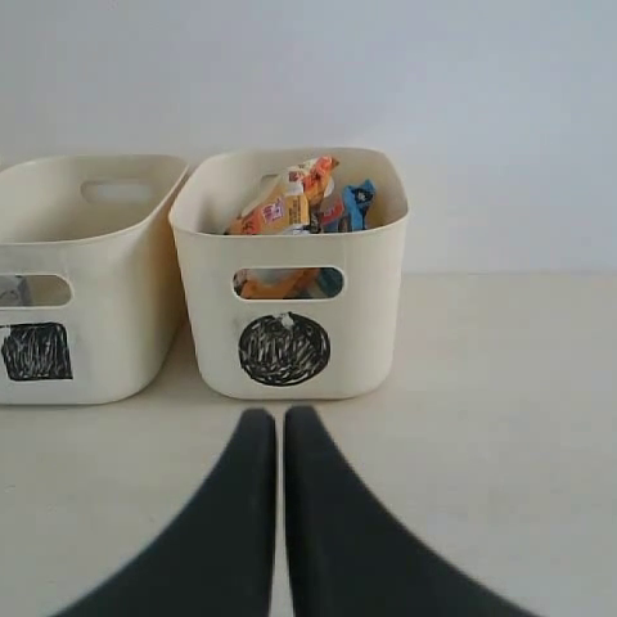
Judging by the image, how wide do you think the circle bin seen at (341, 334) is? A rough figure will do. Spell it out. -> Sixteen centimetres.
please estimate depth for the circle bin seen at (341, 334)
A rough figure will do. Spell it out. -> Forty-six centimetres.
